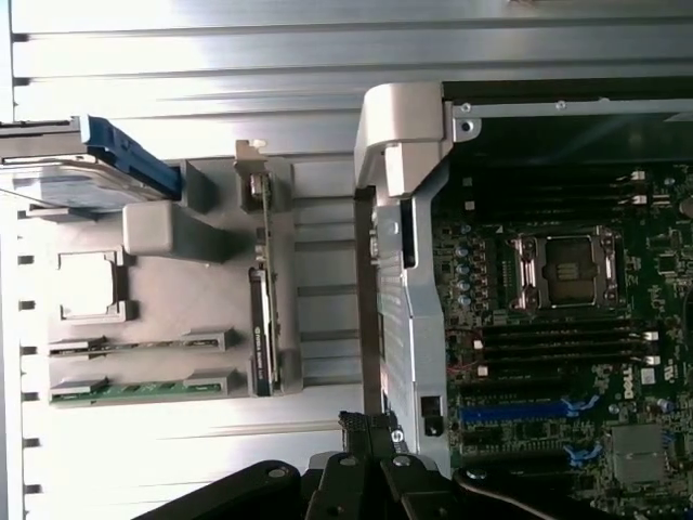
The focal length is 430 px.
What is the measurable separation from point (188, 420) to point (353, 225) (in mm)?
225

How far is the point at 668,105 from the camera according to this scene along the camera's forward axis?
0.732ft

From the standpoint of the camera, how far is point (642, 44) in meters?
0.394

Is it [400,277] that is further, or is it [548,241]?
[548,241]

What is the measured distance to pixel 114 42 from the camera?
382 mm

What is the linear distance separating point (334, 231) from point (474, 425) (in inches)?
8.14

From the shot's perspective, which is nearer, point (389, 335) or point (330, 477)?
point (330, 477)

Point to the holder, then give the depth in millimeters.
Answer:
(173, 233), 235 millimeters

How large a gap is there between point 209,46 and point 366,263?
0.245 metres

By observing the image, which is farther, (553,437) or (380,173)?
(553,437)

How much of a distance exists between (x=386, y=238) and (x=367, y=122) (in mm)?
86

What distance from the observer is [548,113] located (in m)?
0.220

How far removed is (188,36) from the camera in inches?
15.14

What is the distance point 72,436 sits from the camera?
0.369m

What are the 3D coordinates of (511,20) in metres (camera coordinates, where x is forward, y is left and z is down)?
(0.392, -0.154, -0.228)

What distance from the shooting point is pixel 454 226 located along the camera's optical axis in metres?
0.365

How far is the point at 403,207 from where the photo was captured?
231 millimetres

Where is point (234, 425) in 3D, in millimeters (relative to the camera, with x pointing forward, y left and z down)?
(372, 97, 140)
